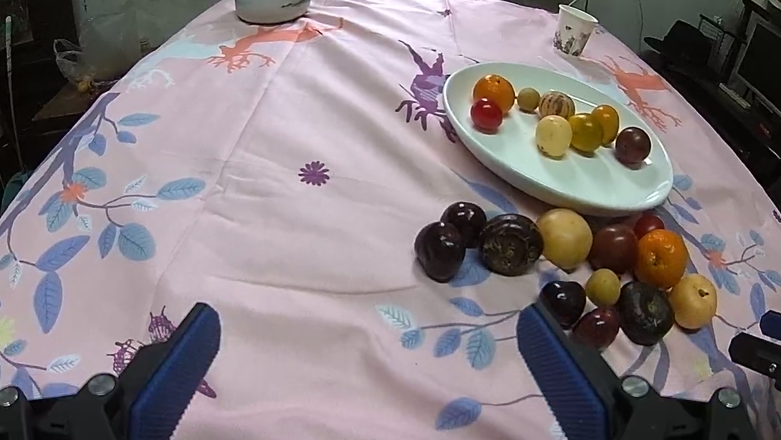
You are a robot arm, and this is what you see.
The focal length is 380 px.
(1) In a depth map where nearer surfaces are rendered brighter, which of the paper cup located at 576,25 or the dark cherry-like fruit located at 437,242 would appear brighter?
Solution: the dark cherry-like fruit
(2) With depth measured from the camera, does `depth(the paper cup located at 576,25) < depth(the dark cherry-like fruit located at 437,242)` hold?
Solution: no
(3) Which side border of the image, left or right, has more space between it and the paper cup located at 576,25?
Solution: left
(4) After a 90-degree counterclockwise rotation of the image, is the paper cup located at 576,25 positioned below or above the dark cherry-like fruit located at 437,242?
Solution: above
